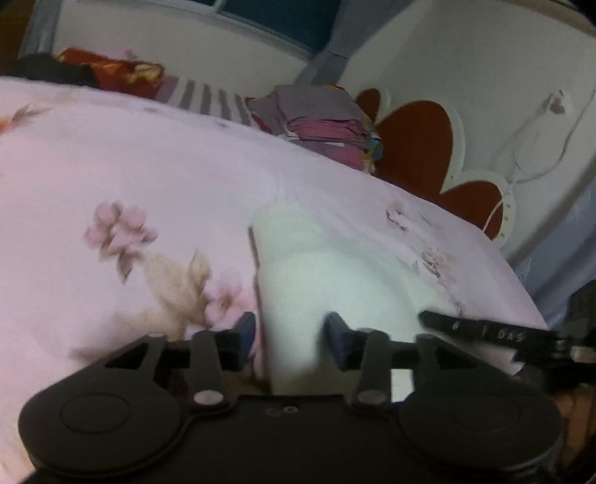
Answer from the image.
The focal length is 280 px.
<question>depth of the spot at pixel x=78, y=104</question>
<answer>About 21.0 centimeters.</answer>
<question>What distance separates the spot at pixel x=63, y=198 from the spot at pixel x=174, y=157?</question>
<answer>About 12.1 centimeters.</answer>
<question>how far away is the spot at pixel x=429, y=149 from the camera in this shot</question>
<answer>About 118.0 centimeters.</answer>
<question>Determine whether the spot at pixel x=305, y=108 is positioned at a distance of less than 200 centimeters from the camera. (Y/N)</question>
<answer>Y.</answer>
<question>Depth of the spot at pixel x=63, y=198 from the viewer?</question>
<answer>About 13.9 centimeters.</answer>
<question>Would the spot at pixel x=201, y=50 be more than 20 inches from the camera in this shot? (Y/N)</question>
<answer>Y.</answer>
